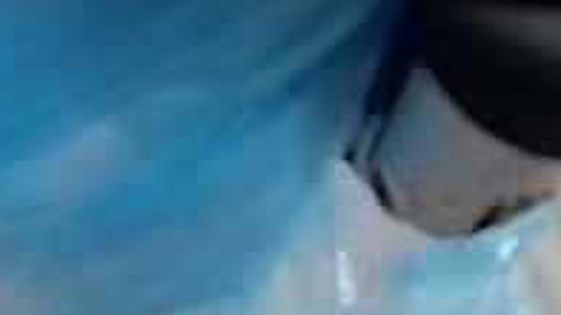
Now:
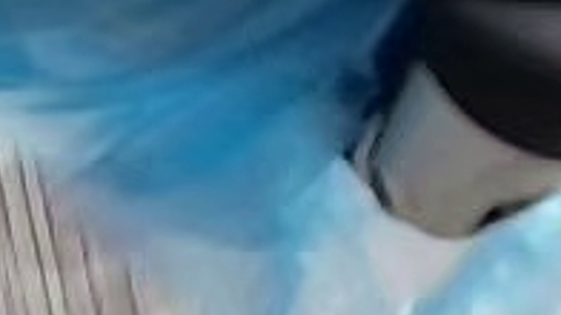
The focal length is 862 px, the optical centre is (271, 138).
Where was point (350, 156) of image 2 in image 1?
moved
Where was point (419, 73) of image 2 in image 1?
on the gripper
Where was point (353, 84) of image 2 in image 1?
moved
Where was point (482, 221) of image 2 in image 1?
on the gripper
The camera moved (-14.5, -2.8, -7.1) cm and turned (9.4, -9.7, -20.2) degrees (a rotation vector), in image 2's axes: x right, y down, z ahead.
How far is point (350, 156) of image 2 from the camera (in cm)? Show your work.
In image 1: it moved, so can't triangulate
Depth ≈ 11.9 cm
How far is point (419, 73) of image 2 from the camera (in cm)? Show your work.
In image 1: it moves with the camera, so can't triangulate
Depth ≈ 8.2 cm
